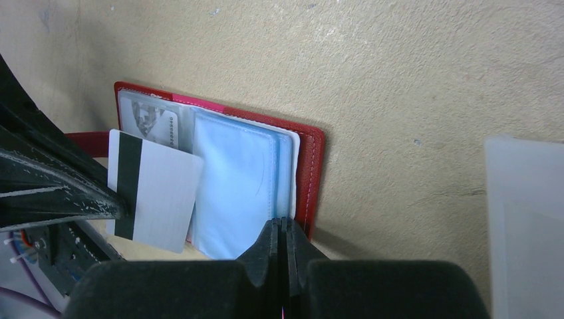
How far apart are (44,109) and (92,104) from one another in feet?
0.30

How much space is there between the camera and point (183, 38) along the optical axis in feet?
0.53

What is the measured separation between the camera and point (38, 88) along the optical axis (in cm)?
27.3

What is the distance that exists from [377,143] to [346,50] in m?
0.04

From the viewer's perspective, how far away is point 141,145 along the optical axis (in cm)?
16.1

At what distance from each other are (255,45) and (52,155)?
0.13 meters

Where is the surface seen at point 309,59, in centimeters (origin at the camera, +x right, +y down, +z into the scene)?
(1.0, -4.6, 12.8)

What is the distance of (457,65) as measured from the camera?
0.329 ft

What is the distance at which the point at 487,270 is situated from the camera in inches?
4.43

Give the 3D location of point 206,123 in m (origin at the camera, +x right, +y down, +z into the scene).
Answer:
(-0.045, -0.022, 0.159)

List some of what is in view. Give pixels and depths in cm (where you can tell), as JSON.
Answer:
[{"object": "white plastic bin", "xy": [525, 219]}, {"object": "grey printed credit card", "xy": [149, 122], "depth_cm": 18.3}, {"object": "pale-blue sleeve", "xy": [233, 186], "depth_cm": 16.0}, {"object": "dark-red card holder", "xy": [312, 173], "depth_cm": 13.9}, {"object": "white credit card", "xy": [159, 196], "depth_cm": 17.8}]

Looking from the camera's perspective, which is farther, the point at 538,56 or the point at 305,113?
the point at 305,113

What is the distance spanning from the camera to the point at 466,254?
0.12 metres

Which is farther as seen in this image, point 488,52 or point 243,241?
point 243,241

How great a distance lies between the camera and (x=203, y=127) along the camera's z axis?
0.16 m

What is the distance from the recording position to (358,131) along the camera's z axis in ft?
0.41

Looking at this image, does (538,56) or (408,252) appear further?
(408,252)

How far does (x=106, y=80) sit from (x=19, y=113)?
6.1 cm
